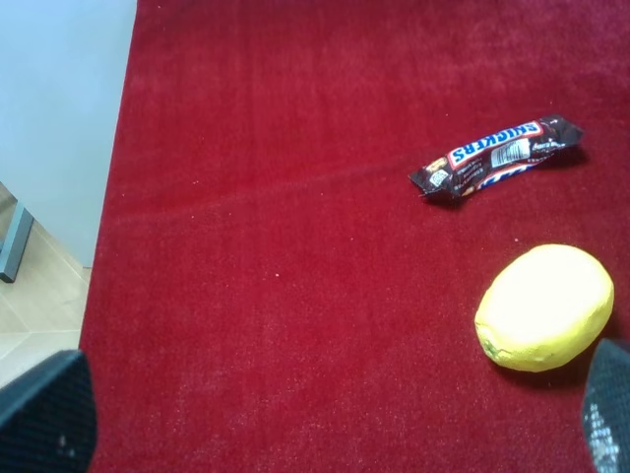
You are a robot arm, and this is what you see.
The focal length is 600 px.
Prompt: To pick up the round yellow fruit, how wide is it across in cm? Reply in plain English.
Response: My estimate is 8.0cm.

